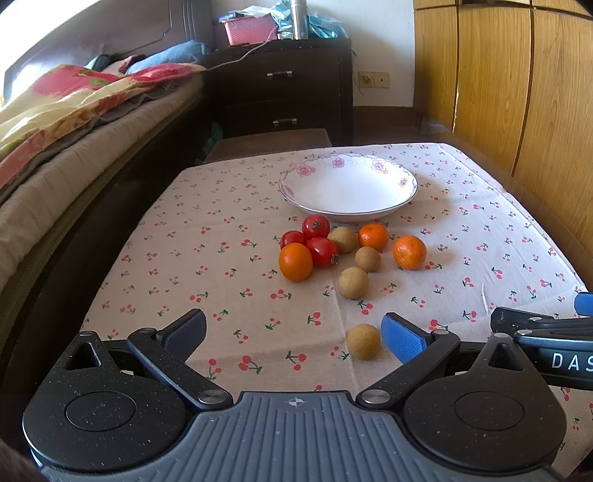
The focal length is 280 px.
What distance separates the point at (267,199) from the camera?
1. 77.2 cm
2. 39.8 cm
2
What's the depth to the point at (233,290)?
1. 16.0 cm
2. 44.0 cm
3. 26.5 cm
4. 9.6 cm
3
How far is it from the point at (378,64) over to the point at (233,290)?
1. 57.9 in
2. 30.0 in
1
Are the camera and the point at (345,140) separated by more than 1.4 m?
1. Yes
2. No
2
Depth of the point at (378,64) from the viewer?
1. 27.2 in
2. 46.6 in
2
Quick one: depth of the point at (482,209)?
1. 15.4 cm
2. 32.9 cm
2
